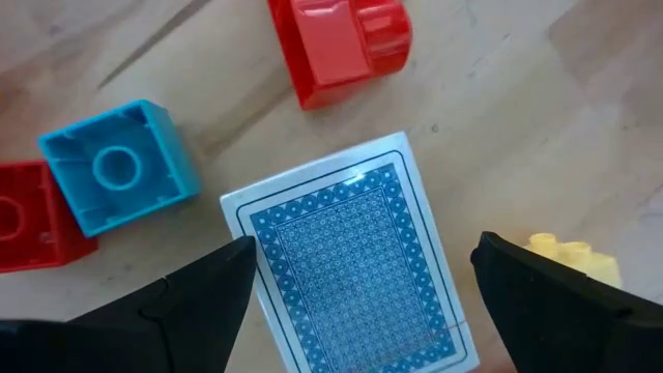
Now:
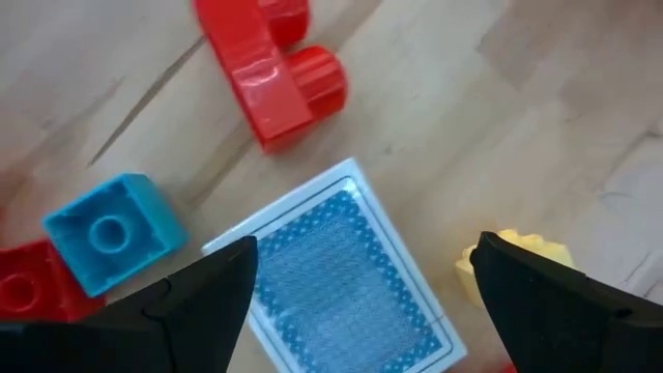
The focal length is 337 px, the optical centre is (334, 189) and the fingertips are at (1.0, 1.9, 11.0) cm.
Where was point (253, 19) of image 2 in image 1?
out of view
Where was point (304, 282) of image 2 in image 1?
[325, 258]
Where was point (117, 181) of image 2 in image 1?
[134, 107]
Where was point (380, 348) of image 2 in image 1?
[391, 343]
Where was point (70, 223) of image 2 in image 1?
[73, 147]
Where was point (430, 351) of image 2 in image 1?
[442, 356]
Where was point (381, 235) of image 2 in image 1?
[418, 222]
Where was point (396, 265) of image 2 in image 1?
[426, 258]
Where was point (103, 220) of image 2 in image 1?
[111, 150]
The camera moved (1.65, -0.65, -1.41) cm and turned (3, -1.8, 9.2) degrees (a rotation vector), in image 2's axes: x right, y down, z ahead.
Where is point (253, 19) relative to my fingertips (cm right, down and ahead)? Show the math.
Match in image 1: out of view, so can't triangulate
Depth ≈ 11.1 cm
Right of the camera = (x - centre x) × depth / focal length = (253 - 334) × 11.1 / 337 = -2.7 cm
Down from the camera = (y - centre y) × depth / focal length = (19 - 189) × 11.1 / 337 = -5.6 cm
Offset = (right, down, depth) - fingertips = (-2.7, -5.6, 11.1) - (1.0, 1.9, 11.0) = (-3.7, -7.5, 0.1) cm
If I closed now, would that point be between the fingertips? no
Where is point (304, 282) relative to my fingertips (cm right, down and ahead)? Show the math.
Match in image 1: (325, 258)
Lens distortion: small
Corrected for the turn = (325, 258) rotated by (-3, 1.8, -9.2) degrees = (348, 276)
Parallax in x = 348 - 304 = 44 px
Pixels from centre = 348 - 334 = 14 px
Depth = (focal length × move right - pixels from centre × move ahead) / parallax = (337 × 1.65 - 14 × (-1.41)) / 44 = (556.05 - (-19.74)) / 44 = 575.79 / 44 = 13.1 cm
Right of the camera = (x - centre x) × depth / focal length = (304 - 334) × 13.1 / 337 = -1.2 cm
Down from the camera = (y - centre y) × depth / focal length = (282 - 189) × 13.1 / 337 = 3.6 cm
Offset = (right, down, depth) - fingertips = (-1.2, 3.6, 13.1) - (1.0, 1.9, 11.0) = (-2.2, 1.7, 2.1) cm
If I closed now, would that point be between the fingertips? no
